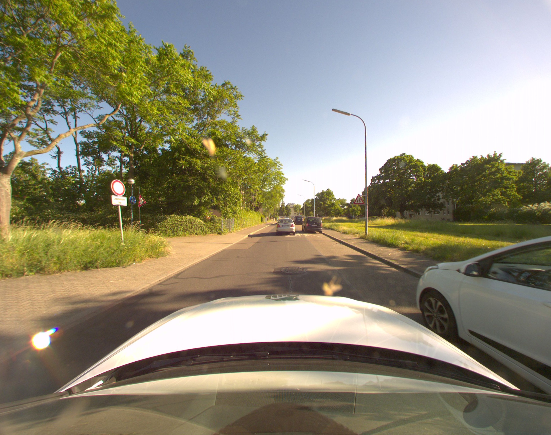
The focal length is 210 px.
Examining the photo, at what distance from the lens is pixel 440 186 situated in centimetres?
4997

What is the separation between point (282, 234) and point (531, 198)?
2275 inches

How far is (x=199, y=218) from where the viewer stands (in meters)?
17.5

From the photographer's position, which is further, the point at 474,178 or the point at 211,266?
the point at 474,178

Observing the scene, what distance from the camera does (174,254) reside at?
8939 mm

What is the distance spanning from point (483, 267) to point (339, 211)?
250ft

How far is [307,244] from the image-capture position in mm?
11848

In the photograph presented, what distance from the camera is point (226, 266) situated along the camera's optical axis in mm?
6754

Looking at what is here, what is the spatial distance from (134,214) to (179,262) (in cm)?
955

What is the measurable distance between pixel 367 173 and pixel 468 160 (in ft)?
147

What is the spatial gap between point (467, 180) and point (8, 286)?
5527cm

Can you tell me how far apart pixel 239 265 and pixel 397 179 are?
49.2 meters

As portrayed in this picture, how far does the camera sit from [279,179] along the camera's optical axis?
3955 cm

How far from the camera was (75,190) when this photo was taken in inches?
634

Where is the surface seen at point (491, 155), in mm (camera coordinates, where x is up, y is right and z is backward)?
(11718, 41609, -40422)

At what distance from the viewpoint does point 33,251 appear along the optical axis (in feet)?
20.5

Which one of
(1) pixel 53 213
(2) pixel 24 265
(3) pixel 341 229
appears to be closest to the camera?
(2) pixel 24 265

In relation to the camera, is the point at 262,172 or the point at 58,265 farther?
the point at 262,172

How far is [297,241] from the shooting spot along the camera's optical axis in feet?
44.0

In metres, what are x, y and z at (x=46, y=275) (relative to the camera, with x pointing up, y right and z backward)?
(-1.58, -6.32, -5.60)

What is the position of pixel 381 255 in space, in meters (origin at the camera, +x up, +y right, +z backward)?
(-1.55, 4.13, -8.31)

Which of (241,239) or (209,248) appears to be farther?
(241,239)

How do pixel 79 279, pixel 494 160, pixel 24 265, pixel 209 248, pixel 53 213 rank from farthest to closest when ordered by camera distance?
1. pixel 494 160
2. pixel 53 213
3. pixel 209 248
4. pixel 24 265
5. pixel 79 279
